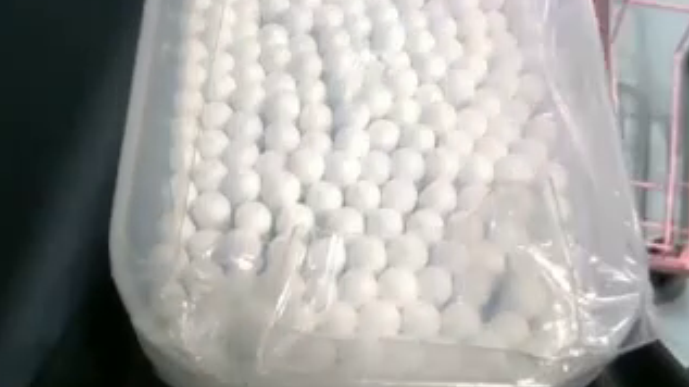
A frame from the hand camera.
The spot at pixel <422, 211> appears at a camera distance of 9.2 cm.
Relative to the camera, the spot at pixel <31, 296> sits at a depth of 17.8 cm.
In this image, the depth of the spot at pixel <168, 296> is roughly 8.4 cm.
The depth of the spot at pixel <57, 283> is 18.1 cm.
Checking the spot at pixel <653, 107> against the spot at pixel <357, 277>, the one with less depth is the spot at pixel <357, 277>.
